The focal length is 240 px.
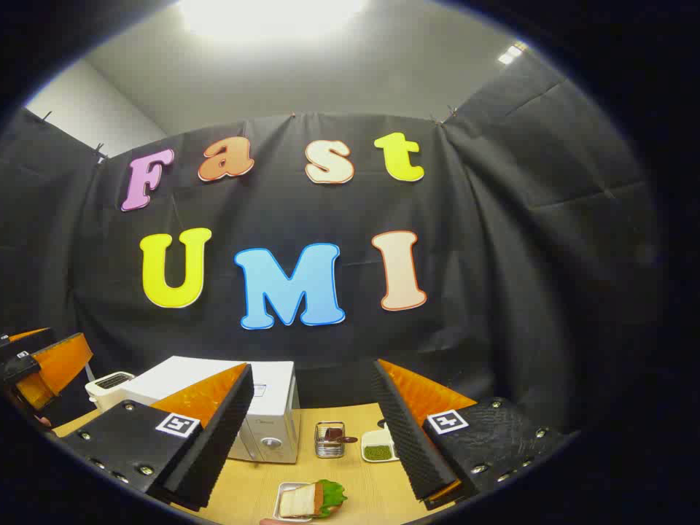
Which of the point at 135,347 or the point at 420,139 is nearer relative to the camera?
the point at 135,347

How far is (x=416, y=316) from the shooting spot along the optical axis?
2.608 feet

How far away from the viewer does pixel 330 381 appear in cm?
71.5

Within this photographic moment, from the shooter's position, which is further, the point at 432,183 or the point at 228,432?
the point at 432,183

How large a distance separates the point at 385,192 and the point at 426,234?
0.763 ft

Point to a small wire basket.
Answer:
(324,437)

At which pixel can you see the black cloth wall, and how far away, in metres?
(496, 255), 0.732 metres

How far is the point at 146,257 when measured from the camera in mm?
613

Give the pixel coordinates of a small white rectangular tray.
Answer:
(281, 499)

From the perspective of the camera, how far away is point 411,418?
77 mm

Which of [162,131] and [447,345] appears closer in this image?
[447,345]

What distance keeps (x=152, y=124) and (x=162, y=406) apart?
268.3 centimetres

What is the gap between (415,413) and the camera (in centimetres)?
8.1

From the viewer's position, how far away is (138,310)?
583mm

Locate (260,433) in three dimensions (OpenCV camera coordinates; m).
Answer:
(-0.158, 0.393, 0.321)

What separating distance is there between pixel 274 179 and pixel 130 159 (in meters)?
0.774

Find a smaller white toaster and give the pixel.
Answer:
(109, 385)

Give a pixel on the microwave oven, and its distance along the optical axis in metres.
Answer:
[255, 411], 0.328 metres

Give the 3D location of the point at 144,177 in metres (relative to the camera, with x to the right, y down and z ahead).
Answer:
(-0.837, -0.427, 0.629)

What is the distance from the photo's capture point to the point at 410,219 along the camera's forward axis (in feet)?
2.748

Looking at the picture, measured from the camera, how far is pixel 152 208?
63.9 cm

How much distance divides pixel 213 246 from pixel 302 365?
0.560 m

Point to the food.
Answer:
(311, 499)
